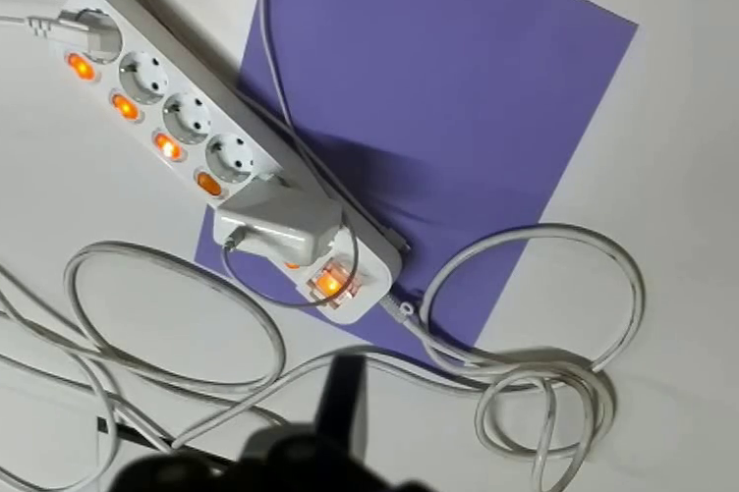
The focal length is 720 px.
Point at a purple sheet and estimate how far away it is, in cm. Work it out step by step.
Position in the image: (445, 76)
Edges: (271, 33), (561, 176)
Size in pixels = √((561 − 271)² + (176 − 33)²) = 323 px
Real size ≈ 24.3 cm
Distance from the camera = focal length × real size ÷ size in pixels = 720 × 24.3 ÷ 323 = 54.2 cm
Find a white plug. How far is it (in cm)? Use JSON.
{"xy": [92, 36], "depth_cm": 51.2}
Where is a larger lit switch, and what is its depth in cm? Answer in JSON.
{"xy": [329, 284], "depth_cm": 58.3}
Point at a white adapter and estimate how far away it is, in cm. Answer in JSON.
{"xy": [283, 222], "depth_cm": 49.0}
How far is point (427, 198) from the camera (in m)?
0.576
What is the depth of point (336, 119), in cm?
56.1
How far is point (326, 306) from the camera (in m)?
0.595
